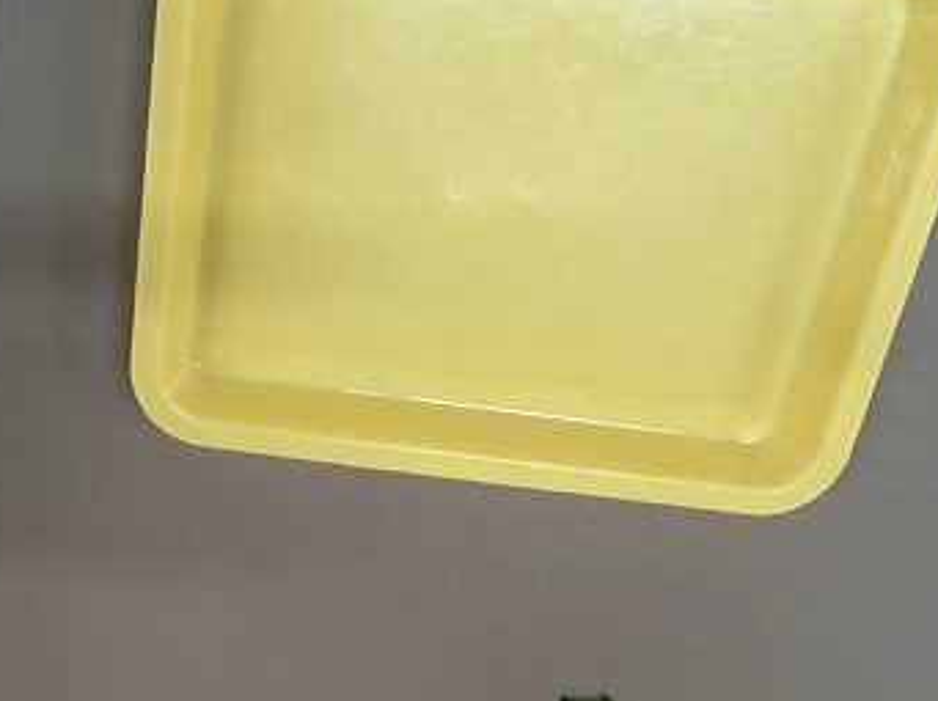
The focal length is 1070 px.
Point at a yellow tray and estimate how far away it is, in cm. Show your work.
Position in the image: (529, 221)
Edges: (149, 123), (928, 234)
Size in the image = sqrt((928 - 149)**2 + (234 - 123)**2) = 787 px
Physical size ~ 33.1 cm
Depth = focal length * physical size / size in the image = 1070 * 33.1 / 787 = 45.0 cm
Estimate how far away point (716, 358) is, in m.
0.499
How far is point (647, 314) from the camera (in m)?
0.491
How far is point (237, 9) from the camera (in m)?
0.445
